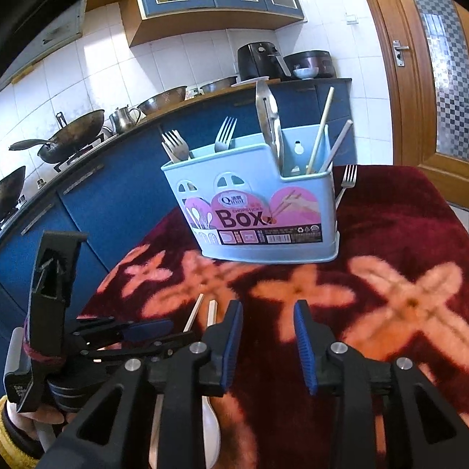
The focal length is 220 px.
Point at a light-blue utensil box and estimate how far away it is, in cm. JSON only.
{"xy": [244, 212], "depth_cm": 23.0}
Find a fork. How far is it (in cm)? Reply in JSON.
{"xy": [349, 181], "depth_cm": 38.5}
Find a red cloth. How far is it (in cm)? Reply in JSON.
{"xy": [409, 285], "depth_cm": 18.9}
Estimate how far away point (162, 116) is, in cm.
54.6
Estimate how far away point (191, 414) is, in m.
0.047
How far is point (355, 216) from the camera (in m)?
0.303
